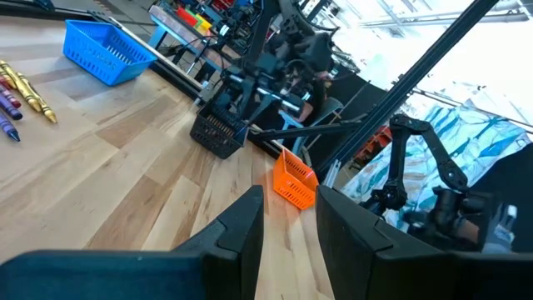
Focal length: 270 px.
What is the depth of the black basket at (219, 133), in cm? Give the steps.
Actual size ≈ 10.6 cm
Edge pixels: (197, 115), (242, 146)
Size in pixels = √((242 − 197)² + (146 − 115)²) = 55 px
Depth = focal length × actual size ÷ size in pixels = 270 × 10.6 ÷ 55 = 52.0 cm
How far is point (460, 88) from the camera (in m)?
2.903
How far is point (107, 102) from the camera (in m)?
0.438
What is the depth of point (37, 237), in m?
0.219
